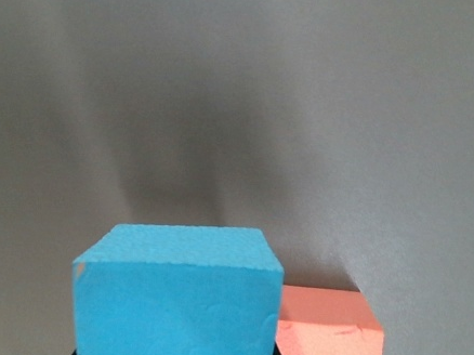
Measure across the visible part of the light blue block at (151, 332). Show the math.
Real size ≈ 5.4 cm
Opposite edges: (76, 332), (275, 332)
Size in the image = 275 − 76 = 199 px
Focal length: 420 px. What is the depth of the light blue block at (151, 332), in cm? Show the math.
Depth = focal length × real size / size in the image = 420 × 5.4 / 199 = 11.4 cm
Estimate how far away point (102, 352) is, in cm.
11.4
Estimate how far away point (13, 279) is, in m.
0.312
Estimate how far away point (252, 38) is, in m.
0.276
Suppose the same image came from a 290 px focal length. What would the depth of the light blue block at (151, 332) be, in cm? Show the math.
Depth = focal length × real size / size in the image = 290 × 5.4 / 199 = 7.9 cm
